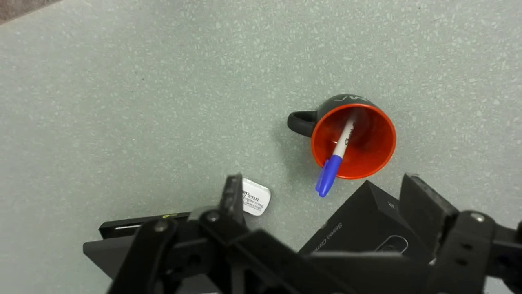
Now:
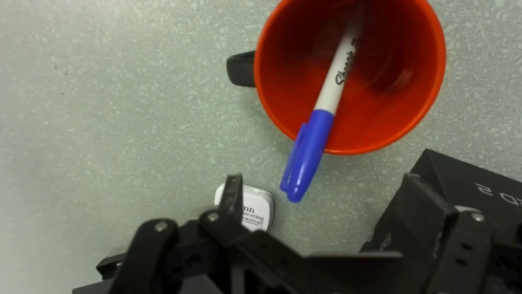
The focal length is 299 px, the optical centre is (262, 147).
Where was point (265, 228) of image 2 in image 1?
[261, 213]
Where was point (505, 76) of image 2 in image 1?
[409, 152]
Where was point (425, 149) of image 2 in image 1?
[366, 180]
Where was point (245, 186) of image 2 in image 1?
[255, 183]
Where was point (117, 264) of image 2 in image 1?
[119, 228]
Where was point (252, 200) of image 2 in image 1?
[259, 193]
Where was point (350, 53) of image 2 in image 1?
[351, 129]
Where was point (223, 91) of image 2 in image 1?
[262, 122]
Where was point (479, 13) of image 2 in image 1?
[405, 122]
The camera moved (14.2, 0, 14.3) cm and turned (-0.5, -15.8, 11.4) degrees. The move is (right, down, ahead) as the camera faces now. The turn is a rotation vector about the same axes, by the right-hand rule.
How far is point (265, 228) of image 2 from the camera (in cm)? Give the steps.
In image 1: (261, 213)
Lens distortion: small
With the camera's turn undone = (261, 213) rotated by (0.5, 15.8, -11.4) degrees = (359, 204)
Disparity in x = 359 - 265 = 94 px
Pixels from centre = 359 - 262 = 97 px
Depth = (focal length · move right - pixels from centre · move ahead) / disparity = (299 · 14.2 - 97 · 14.3) / 94 = (4245.8 - 1387.1) / 94 = 2858.7 / 94 = 30.4 cm
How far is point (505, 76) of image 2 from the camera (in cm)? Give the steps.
In image 1: (409, 152)
Lens distortion: small
With the camera's turn undone = (409, 152) rotated by (0.5, 15.8, -11.4) degrees = (528, 106)
Disparity in y = 106 - 76 = 30 px
Pixels from centre = 106 - 147 = -41 px
Depth = (focal length · move down - pixels from centre · move ahead) / disparity = (299 · 0 - (-41) · 14.3) / 30 = (0 - (-586.3)) / 30 = 586.3 / 30 = 19.5 cm
